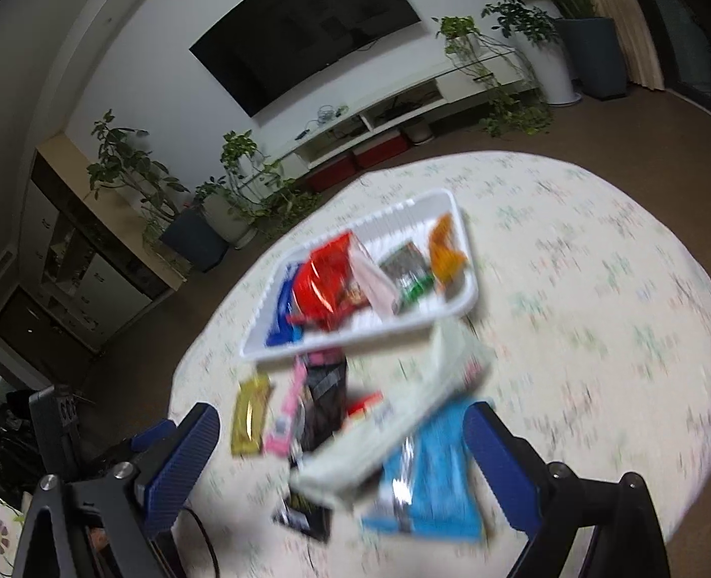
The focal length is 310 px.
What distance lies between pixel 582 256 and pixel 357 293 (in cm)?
23.4

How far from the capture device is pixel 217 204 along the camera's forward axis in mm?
2045

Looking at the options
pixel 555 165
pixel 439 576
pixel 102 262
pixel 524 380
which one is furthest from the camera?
pixel 102 262

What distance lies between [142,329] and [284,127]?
95.44 inches

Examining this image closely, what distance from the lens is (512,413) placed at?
17.9 centimetres

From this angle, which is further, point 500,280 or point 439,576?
point 500,280

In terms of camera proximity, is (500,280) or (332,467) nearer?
(332,467)

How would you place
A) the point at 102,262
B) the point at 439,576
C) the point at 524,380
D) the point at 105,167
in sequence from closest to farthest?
1. the point at 439,576
2. the point at 524,380
3. the point at 105,167
4. the point at 102,262

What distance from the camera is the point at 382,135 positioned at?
1.886 meters

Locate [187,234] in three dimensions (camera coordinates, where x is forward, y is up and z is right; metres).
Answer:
(2.150, 0.453, -1.303)

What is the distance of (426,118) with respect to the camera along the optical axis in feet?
5.933

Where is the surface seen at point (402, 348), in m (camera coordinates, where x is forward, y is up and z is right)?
(0.271, -0.052, 0.042)

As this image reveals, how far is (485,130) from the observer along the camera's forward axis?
1.619 meters

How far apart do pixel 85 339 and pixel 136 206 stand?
2.572m

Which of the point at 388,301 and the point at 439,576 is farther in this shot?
the point at 388,301

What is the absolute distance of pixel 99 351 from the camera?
3225 mm

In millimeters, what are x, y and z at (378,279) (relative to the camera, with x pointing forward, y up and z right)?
(297, 9, 22)

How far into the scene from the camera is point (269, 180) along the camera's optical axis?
77.58 inches

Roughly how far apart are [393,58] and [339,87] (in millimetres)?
416

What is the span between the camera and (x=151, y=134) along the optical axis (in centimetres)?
177.6

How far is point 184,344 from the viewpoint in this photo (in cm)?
181.6

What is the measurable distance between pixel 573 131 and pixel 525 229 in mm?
1581

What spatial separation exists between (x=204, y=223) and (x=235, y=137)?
2.358ft
